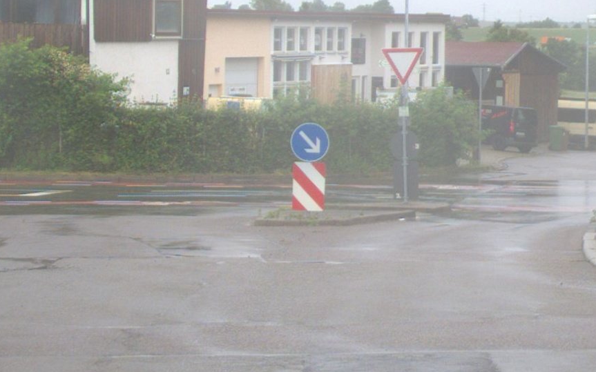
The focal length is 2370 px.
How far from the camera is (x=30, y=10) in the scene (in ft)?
262

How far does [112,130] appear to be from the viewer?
6549 centimetres

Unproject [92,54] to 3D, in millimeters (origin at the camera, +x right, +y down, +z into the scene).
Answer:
(-5696, -3634, 66246)

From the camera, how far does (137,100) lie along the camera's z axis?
65478mm

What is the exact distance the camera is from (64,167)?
6552 centimetres

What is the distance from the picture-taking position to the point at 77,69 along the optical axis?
216 ft

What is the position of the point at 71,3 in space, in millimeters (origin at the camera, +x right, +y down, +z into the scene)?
(-7247, -5804, 76369)

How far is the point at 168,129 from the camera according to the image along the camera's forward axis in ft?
214

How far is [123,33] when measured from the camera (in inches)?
2916

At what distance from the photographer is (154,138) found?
6532 centimetres

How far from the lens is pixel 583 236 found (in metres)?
32.4
